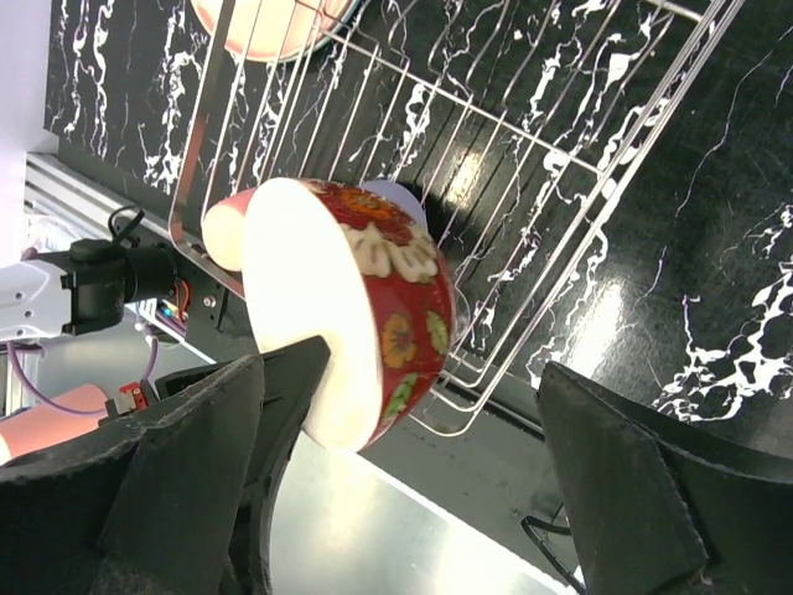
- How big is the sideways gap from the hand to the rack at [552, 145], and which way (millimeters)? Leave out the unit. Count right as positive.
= +114
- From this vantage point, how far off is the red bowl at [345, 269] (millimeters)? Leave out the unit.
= 159
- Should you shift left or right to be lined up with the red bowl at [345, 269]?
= left
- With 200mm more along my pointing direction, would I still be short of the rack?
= yes
